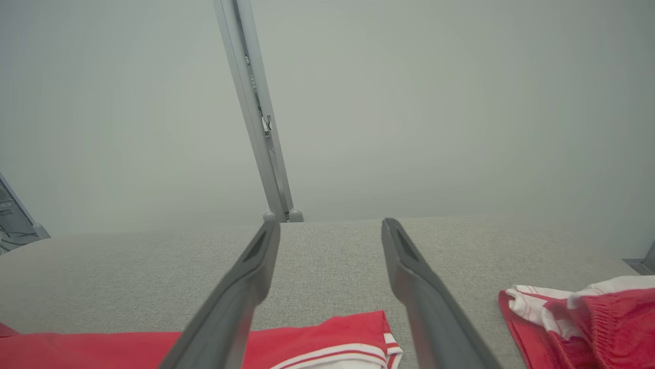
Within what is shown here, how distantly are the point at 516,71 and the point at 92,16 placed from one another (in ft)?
3.129

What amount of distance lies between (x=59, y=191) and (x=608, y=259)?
1357 mm

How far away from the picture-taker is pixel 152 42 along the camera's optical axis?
57.1cm

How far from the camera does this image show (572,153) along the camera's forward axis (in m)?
0.549

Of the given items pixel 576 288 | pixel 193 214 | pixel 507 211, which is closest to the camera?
pixel 576 288

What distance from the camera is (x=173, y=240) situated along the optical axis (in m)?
0.421

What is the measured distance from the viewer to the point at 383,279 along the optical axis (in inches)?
10.98

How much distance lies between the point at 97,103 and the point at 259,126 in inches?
17.82

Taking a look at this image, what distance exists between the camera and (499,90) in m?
0.522

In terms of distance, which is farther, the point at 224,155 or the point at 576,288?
the point at 224,155

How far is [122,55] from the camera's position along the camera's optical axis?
0.592 metres

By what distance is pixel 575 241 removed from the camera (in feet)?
1.013

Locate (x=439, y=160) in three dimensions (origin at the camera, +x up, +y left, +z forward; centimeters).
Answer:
(10.4, -27.2, 60.7)

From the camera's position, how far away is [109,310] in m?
0.280

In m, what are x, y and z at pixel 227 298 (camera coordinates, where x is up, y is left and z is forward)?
(-0.027, 0.028, 0.071)

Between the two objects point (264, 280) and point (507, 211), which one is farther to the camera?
point (507, 211)

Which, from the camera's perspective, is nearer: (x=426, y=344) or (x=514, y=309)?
(x=426, y=344)

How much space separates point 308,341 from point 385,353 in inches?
2.39

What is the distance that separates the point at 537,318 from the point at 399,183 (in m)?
0.472

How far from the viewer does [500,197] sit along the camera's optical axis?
62.3cm

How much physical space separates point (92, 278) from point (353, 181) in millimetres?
539

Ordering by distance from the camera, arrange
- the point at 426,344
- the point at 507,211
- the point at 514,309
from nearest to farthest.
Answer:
the point at 426,344 → the point at 514,309 → the point at 507,211

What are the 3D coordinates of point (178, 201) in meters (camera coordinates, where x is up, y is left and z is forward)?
(0.008, 0.453, 0.768)
